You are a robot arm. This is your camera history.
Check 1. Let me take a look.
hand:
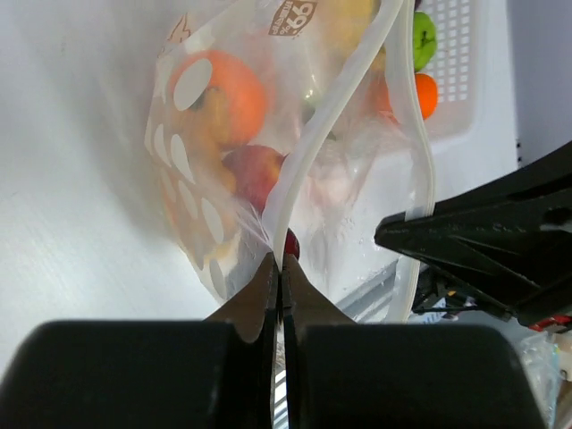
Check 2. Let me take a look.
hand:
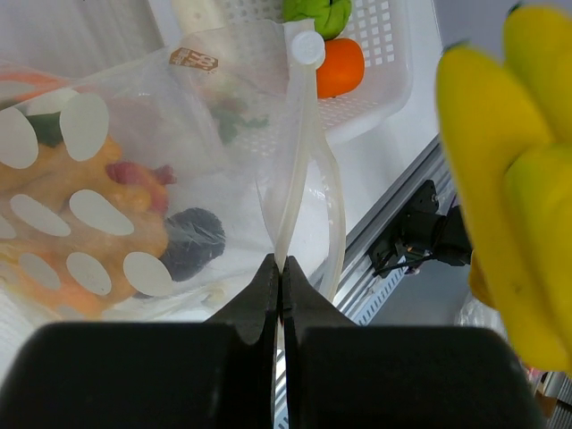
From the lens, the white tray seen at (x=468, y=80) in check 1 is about 402 mm away.
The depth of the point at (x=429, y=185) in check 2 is 631 mm.
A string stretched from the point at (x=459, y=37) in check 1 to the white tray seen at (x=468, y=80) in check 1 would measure 51 mm.
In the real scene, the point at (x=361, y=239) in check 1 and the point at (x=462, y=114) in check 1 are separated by 204 mm, point to point.
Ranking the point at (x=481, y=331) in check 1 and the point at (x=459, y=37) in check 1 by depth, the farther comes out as the point at (x=459, y=37) in check 1.
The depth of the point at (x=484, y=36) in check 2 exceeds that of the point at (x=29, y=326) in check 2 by 328 mm.
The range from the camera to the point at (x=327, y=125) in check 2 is 332 mm.
